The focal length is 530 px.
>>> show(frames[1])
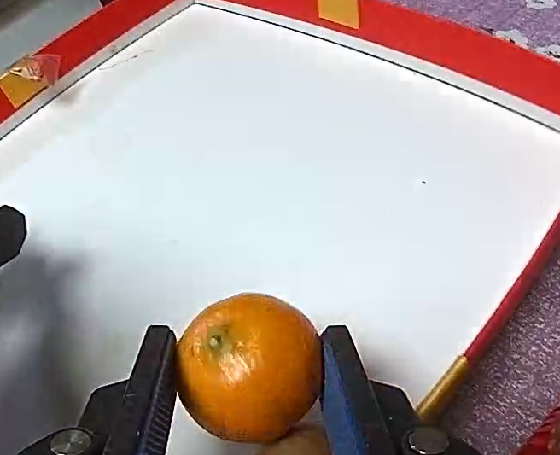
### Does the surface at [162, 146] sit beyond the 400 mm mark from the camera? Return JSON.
{"result": false}

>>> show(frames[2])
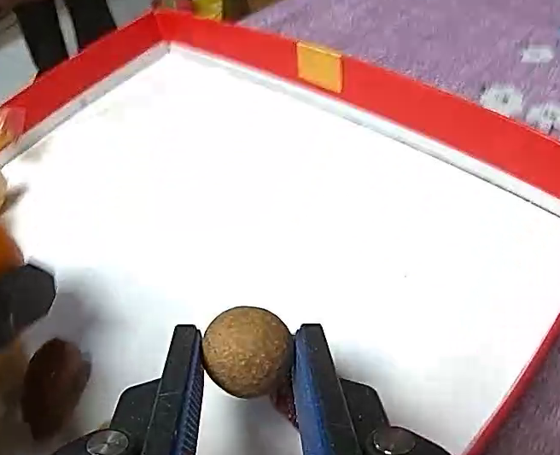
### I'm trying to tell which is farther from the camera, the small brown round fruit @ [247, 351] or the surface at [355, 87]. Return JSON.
{"result": "surface at [355, 87]"}

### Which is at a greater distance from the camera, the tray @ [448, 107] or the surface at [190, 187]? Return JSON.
{"result": "surface at [190, 187]"}

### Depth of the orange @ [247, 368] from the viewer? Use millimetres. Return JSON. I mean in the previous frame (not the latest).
{"result_mm": 103}

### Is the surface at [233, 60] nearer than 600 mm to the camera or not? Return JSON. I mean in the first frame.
{"result": true}

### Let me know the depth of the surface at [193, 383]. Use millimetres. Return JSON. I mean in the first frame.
{"result_mm": 106}

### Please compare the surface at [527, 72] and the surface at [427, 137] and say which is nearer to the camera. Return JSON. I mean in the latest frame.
{"result": "surface at [427, 137]"}

